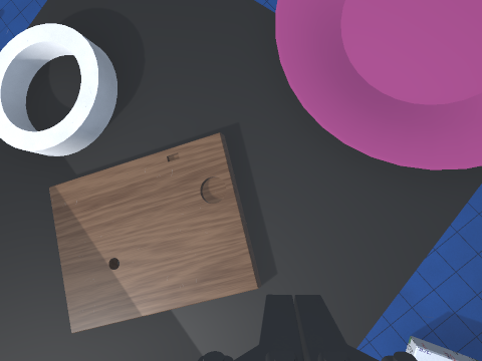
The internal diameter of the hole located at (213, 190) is 2.0 centimeters.
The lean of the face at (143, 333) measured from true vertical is 90°.
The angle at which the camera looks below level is 73°.
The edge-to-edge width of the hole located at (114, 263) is 0.9 centimeters.
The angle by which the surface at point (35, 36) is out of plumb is 90°.
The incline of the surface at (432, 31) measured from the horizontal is 0°.
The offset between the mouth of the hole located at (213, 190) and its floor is 0.4 centimeters.
